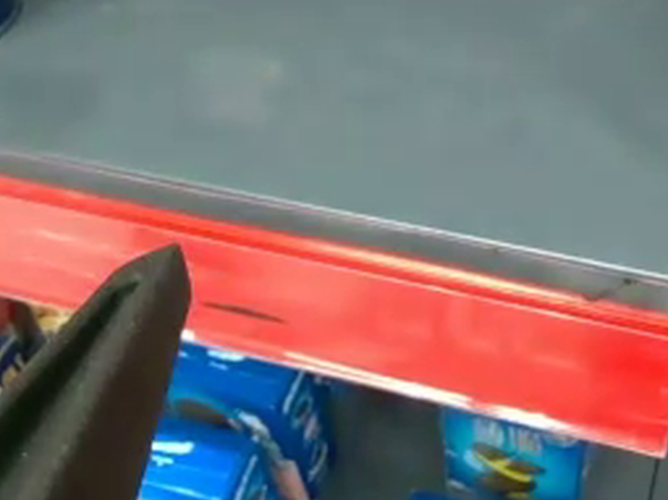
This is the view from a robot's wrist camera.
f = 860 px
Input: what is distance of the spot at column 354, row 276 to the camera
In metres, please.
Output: 0.238 m.
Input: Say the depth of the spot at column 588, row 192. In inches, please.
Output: 9.3 in.
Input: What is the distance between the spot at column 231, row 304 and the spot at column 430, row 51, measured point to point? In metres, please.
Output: 0.109 m.
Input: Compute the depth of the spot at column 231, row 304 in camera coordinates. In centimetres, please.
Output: 26.1 cm.
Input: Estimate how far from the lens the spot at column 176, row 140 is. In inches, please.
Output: 11.0 in.
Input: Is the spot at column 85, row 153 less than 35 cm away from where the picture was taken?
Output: Yes.
